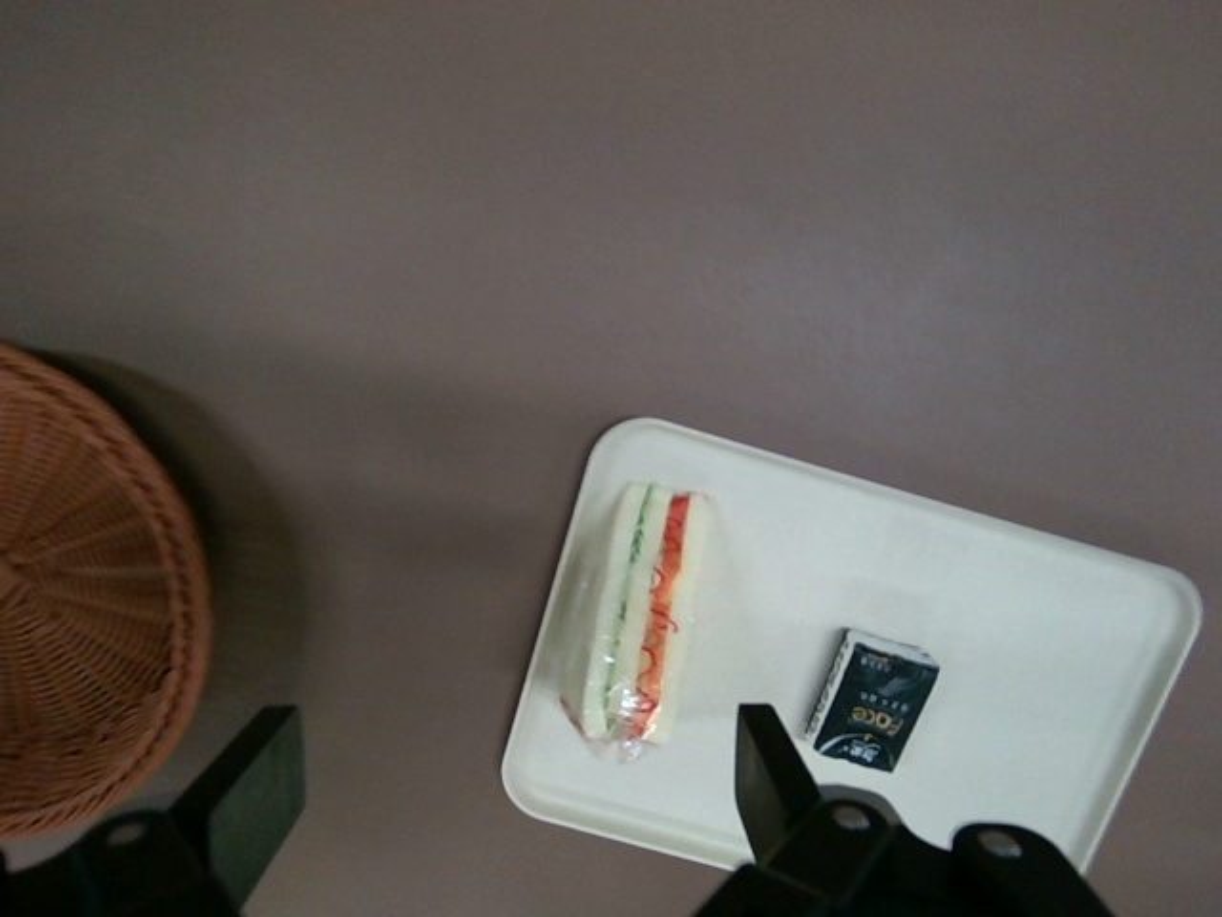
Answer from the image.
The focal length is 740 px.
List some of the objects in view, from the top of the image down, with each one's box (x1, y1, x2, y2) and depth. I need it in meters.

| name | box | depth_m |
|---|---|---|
| brown wicker basket | [0, 344, 212, 837] | 0.444 |
| white tray | [502, 418, 1201, 867] | 0.454 |
| wrapped sandwich | [561, 483, 708, 751] | 0.365 |
| small black box | [806, 629, 939, 772] | 0.440 |

